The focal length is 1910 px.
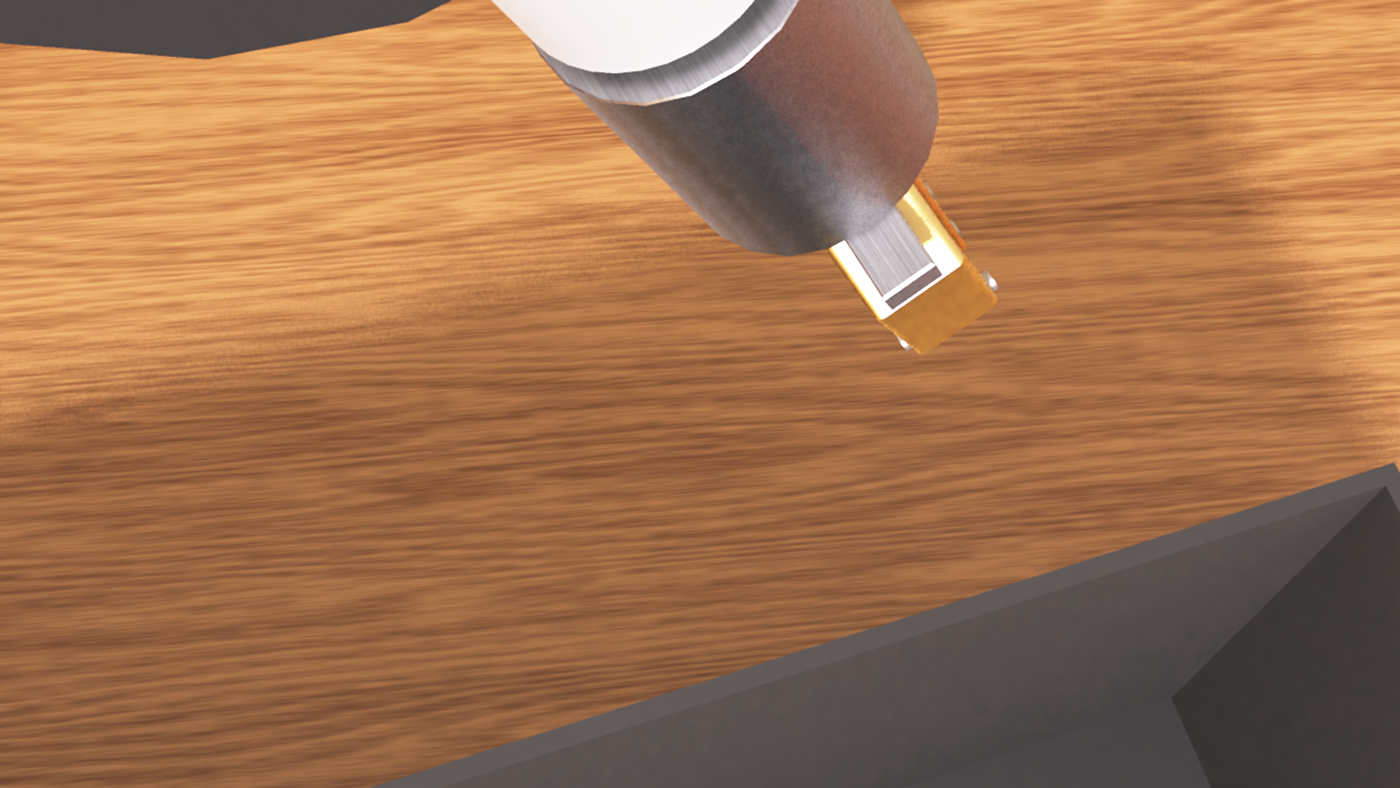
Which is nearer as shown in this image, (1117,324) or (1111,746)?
(1111,746)

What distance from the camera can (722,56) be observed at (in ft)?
0.955

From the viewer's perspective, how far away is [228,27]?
0.700 feet

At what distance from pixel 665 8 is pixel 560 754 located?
0.517 ft

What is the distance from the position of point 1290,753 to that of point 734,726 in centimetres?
16.5

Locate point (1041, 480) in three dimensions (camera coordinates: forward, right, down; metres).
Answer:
(0.578, 0.103, 0.026)

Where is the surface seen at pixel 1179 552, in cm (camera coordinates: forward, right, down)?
(39.0, 9.8, 3.2)

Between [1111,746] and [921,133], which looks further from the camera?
[1111,746]

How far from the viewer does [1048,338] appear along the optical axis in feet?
1.962

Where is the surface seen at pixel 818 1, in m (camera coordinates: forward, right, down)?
(0.293, 0.018, -0.060)

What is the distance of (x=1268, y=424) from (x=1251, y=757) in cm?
12.4

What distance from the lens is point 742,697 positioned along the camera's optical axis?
1.239 feet

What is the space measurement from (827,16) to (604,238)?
0.313m

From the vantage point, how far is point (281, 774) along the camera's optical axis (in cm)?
53.2

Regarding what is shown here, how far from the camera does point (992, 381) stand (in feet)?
1.939

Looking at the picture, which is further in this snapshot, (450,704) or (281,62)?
(281,62)

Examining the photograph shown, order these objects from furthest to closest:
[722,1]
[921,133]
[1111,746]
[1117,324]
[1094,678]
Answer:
1. [1117,324]
2. [1111,746]
3. [1094,678]
4. [921,133]
5. [722,1]

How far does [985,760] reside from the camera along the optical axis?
539 millimetres

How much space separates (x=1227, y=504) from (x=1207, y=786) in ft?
0.289

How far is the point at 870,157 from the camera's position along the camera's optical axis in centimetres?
32.8

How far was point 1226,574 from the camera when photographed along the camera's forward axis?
0.423 metres

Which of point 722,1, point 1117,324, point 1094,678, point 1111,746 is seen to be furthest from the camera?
point 1117,324

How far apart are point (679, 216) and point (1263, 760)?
0.244 meters
